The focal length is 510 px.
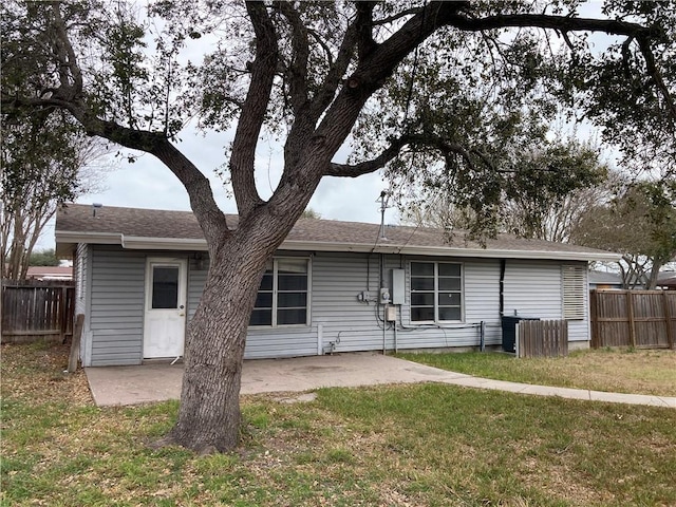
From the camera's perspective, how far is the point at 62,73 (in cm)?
643

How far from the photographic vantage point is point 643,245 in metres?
24.3

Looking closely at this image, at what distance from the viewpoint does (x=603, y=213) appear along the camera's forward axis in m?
22.6

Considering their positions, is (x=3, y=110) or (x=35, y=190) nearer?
(x=3, y=110)

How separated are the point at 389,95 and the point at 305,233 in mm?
4093

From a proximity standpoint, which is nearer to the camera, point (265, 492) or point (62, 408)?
point (265, 492)

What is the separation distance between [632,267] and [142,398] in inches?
1280

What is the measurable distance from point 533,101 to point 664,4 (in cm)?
229

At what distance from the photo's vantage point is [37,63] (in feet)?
20.7

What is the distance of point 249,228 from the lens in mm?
4980

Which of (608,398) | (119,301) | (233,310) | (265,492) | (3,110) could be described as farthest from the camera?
(119,301)

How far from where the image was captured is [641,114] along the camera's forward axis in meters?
6.12

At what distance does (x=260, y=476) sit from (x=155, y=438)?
134 cm

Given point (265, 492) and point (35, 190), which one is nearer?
point (265, 492)

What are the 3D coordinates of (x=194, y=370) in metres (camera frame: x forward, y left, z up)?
(4.73, 1.34, -1.09)

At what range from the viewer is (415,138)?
685 cm

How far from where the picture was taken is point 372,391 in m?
7.48

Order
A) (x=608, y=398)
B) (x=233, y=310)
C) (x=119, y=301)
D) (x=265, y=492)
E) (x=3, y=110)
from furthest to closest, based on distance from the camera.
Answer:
(x=119, y=301), (x=608, y=398), (x=3, y=110), (x=233, y=310), (x=265, y=492)

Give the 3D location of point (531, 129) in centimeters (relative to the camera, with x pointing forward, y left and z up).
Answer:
(800, -307, 196)

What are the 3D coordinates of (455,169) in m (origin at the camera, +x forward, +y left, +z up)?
(7.96, -1.85, 1.32)

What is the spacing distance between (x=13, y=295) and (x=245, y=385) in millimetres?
8336

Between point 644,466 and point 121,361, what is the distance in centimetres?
800

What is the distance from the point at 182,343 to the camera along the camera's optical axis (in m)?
9.57
